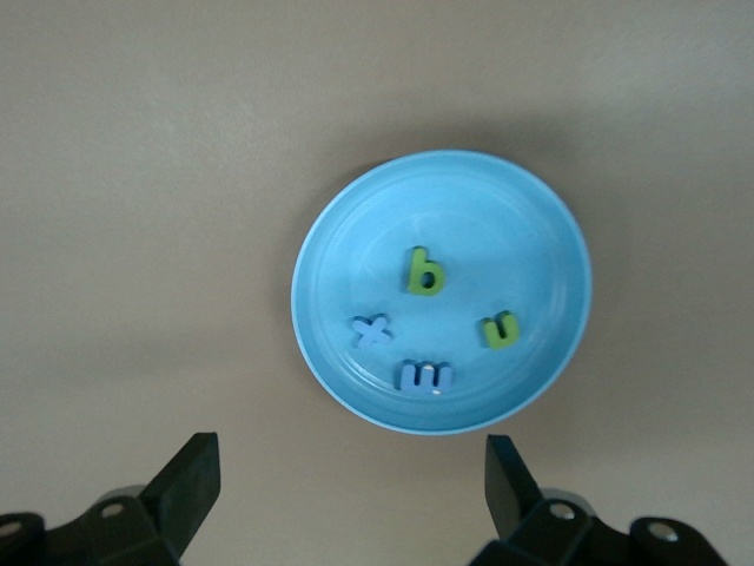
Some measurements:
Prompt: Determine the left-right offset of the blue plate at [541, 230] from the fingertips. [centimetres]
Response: 11.8 centimeters right.

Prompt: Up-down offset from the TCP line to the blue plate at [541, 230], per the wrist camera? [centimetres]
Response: Approximately 8.8 centimeters up.

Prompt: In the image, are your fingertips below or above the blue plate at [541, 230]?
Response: In the image, the fingertips are below the blue plate at [541, 230].

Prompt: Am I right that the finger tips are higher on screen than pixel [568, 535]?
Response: Yes.

